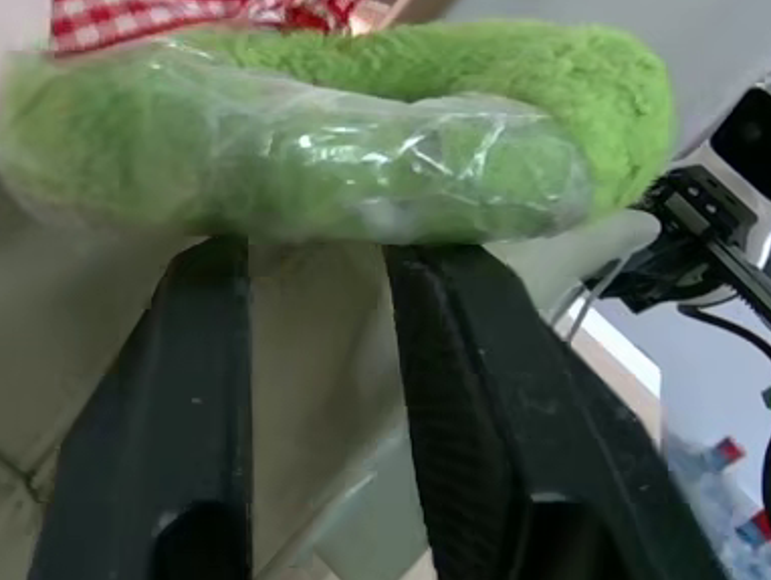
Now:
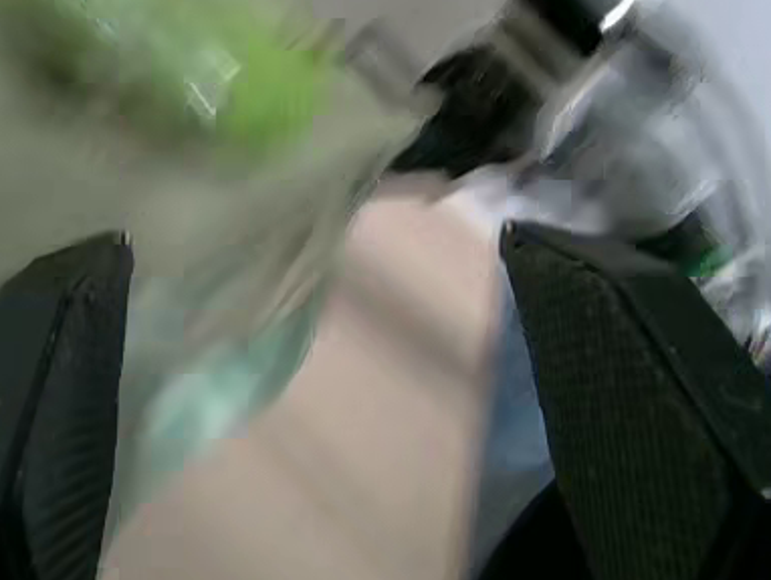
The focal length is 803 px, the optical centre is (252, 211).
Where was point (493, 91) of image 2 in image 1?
[708, 206]
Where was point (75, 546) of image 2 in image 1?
on the gripper
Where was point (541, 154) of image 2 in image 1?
[747, 264]
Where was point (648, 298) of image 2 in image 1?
on the gripper
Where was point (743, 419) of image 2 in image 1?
on the gripper
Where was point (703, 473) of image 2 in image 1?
on the gripper
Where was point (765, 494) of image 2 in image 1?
on the gripper
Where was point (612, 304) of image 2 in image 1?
on the gripper
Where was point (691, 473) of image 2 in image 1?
on the gripper
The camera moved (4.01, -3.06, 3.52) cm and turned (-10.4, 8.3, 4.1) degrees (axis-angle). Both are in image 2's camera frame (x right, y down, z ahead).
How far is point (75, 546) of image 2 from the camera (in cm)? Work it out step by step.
Same point in image 1: it moves with the camera, so can't triangulate
Depth by eye ~ 6.9 cm
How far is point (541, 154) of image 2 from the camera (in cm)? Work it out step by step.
Same point in image 1: (747, 264)
Lens distortion: small
Without the rotation = (747, 264) rotated by (10.4, -8.3, -4.1) degrees = (599, 90)
Shift in y = 90 - 154 = -64 px
Pixels from centre = 90 - 211 = -121 px
Depth = (focal length * move down - pixels from centre * move ahead) / shift = (803 * (-3.06) - (-121) * 3.52) / (-64) = (-2457.18 - (-425.92)) / (-64) = -2031.26 / (-64) = 31.7 cm
